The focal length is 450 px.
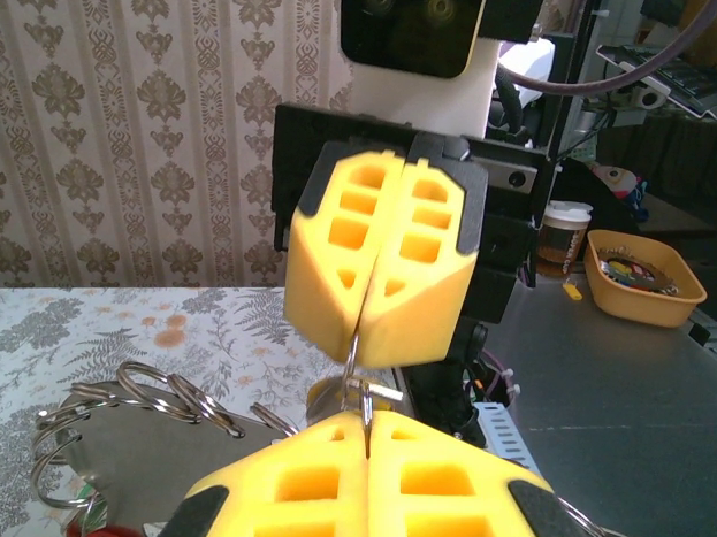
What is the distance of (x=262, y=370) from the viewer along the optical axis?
590mm

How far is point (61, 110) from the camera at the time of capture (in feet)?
2.14

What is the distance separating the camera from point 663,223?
1222 mm

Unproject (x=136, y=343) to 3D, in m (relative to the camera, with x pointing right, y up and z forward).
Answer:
(-0.307, -0.104, 0.616)

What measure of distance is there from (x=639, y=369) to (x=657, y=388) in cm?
3.7

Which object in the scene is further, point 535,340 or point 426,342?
point 535,340

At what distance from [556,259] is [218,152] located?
2.085 ft

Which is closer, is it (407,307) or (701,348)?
(407,307)

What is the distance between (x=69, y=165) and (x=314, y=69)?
0.41 meters

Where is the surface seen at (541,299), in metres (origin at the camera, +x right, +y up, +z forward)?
(0.324, -0.055, 0.793)

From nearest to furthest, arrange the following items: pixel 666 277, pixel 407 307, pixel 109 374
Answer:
pixel 407 307
pixel 109 374
pixel 666 277

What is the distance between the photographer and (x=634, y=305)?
2.371 ft

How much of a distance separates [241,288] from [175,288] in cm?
10.7

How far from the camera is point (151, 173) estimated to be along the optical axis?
710mm

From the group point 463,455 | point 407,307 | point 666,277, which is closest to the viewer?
point 463,455

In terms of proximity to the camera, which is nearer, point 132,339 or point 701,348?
point 132,339

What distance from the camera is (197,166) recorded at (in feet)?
2.34

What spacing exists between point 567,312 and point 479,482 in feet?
2.56

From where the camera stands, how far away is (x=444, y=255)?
112 mm

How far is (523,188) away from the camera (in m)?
0.16

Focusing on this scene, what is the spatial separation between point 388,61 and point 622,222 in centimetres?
116.1

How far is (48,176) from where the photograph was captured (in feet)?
2.28

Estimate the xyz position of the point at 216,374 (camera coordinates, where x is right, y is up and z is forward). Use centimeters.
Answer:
(-18.3, -13.7, 57.7)
